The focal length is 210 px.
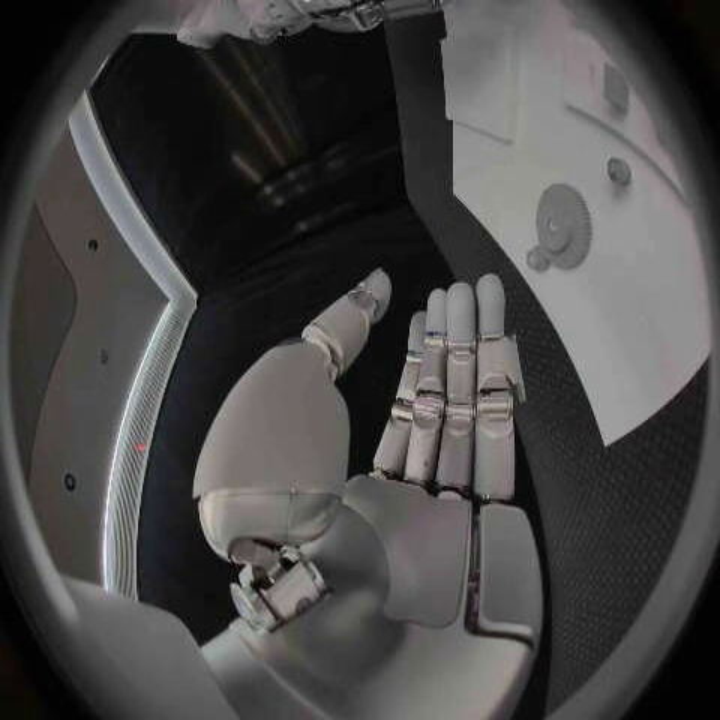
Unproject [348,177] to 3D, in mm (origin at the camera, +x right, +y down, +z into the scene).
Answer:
(-103, -1012, 1206)

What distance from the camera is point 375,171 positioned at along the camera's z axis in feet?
3.892

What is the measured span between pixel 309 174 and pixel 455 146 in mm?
1274

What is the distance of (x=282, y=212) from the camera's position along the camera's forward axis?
4.407ft

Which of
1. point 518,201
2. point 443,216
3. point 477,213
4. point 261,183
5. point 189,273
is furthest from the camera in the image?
point 189,273

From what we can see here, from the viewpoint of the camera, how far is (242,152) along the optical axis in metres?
0.928

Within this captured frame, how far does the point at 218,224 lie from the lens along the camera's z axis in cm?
128.0

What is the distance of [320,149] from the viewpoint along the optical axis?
1.033m

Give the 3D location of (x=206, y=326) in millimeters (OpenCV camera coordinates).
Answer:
(-1419, -253, 1532)

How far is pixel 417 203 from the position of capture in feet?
1.894

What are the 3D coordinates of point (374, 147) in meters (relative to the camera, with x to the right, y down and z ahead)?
(0.067, -1.093, 1.048)

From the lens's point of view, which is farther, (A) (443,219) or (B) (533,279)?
(A) (443,219)

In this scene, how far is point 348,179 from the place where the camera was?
1218 mm

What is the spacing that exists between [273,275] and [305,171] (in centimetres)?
68.6

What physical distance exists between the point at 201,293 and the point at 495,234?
2.484 m

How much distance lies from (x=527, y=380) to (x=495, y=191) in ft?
0.689

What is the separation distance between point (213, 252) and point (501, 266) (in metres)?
2.066

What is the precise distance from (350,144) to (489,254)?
1.249 meters

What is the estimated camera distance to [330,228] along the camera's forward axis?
1.516 metres

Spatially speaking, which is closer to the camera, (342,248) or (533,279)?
(533,279)

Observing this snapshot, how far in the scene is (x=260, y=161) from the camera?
1.017m

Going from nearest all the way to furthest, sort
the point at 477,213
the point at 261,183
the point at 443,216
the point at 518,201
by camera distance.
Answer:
the point at 518,201, the point at 477,213, the point at 443,216, the point at 261,183
